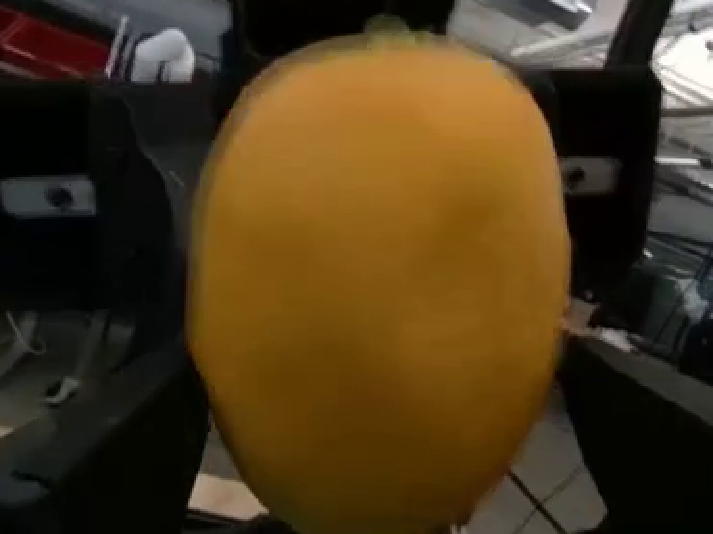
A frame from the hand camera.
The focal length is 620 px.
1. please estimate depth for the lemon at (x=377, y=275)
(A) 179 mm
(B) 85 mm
(B)
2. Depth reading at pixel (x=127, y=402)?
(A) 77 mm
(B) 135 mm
(A)
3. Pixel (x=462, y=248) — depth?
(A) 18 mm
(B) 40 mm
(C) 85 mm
(C)
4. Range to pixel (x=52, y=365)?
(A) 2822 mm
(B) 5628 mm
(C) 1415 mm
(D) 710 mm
(A)
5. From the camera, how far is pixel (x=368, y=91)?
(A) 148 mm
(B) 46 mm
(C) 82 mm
(C)
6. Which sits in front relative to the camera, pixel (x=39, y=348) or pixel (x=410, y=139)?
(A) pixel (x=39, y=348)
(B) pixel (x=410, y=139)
(B)
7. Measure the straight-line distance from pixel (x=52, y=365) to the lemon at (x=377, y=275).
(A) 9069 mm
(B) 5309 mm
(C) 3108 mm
(C)
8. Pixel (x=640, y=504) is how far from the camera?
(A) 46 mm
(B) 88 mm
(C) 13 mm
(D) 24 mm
(B)
